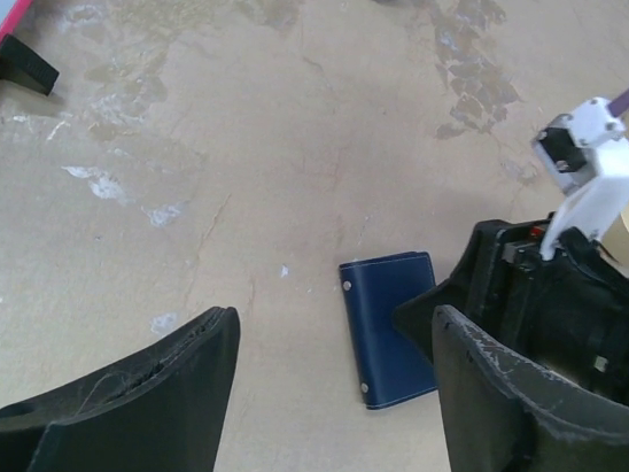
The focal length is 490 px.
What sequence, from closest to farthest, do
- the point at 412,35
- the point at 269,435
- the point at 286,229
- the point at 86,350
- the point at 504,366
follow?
the point at 504,366 < the point at 86,350 < the point at 269,435 < the point at 286,229 < the point at 412,35

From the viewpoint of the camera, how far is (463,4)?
45.6 centimetres

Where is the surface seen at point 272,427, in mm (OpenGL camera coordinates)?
(-27, -125, -326)

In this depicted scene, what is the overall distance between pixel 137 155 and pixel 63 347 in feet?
0.398

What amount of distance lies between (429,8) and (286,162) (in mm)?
212

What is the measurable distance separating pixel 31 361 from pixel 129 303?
0.057 meters

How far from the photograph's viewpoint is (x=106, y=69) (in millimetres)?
323

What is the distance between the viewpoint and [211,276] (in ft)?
1.073

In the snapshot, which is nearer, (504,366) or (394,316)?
(504,366)

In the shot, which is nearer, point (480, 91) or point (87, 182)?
point (87, 182)

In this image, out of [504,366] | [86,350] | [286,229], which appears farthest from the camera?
[286,229]

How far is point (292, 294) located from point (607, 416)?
286mm

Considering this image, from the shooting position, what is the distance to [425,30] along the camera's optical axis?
431 millimetres

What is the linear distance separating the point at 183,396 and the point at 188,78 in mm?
283

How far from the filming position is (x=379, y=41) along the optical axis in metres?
0.409

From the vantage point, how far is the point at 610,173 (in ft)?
0.736

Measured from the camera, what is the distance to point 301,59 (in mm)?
378

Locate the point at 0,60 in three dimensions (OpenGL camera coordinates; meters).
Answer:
(-0.167, 0.094, -0.278)

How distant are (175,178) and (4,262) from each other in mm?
105

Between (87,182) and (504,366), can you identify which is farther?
(87,182)

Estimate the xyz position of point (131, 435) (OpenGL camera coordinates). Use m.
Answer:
(-0.029, -0.032, -0.081)

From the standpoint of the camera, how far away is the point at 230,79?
0.354 m

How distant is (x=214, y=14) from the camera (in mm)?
357
